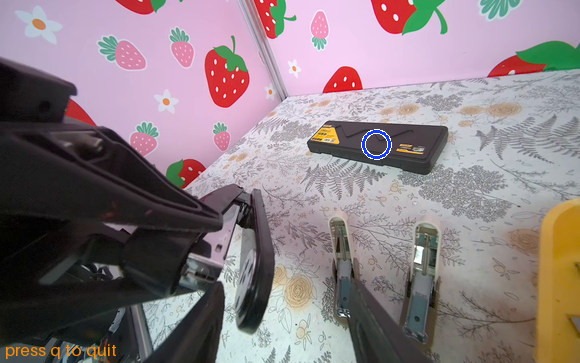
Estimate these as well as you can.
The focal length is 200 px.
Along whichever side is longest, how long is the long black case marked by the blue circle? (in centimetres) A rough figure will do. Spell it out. twenty-five centimetres
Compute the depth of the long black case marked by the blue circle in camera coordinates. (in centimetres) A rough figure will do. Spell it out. thirty-seven centimetres
